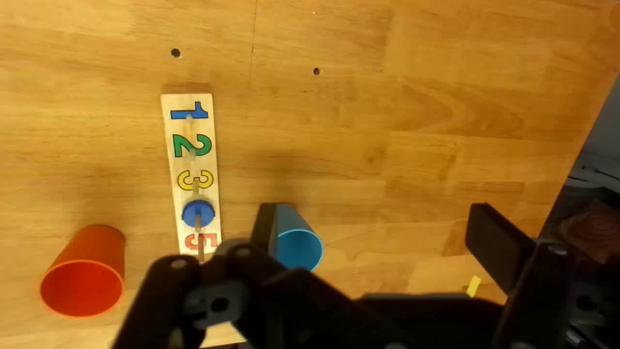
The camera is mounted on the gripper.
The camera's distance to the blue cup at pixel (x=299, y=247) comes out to 0.46 metres.
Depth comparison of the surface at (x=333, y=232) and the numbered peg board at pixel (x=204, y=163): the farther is the surface at (x=333, y=232).
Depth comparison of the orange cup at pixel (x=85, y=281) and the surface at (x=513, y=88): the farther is the surface at (x=513, y=88).
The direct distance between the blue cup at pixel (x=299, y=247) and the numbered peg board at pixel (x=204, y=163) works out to 0.16 metres.
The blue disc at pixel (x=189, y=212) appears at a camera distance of 0.44 metres.
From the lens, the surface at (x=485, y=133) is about 0.54 metres away.
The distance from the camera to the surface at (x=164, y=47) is 0.37 metres.
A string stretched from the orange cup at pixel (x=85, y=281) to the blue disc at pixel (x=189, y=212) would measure 0.14 metres.
